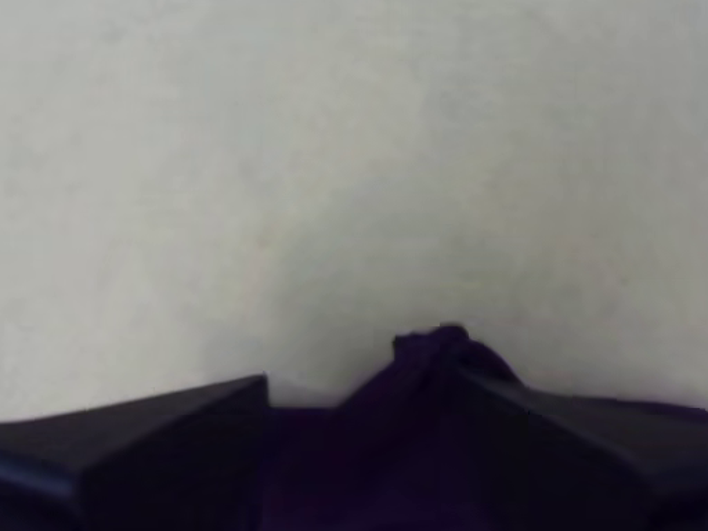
Along the camera's viewing axis, the surface at (256, 339) is 151 millimetres out.
Going straight from the surface at (495, 67) to the surface at (556, 302) covers 91 millimetres.
The surface at (556, 302) lies at roughly 156 millimetres from the camera.
